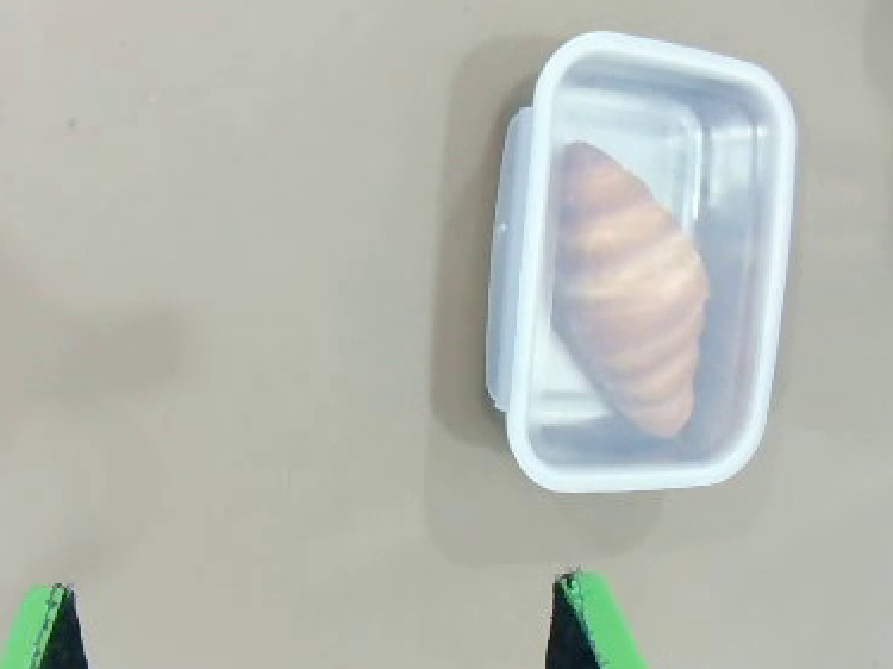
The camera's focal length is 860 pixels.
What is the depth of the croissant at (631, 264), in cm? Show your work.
Real span ≈ 12.7 cm
Edges: (631, 172), (631, 422)
Apparent span = 422 - 172 = 250 px
Depth = focal length × real span / apparent span = 860 × 12.7 / 250 = 43.7 cm
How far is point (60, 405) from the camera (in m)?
0.371
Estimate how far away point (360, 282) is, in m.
0.389
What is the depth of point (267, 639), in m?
0.414
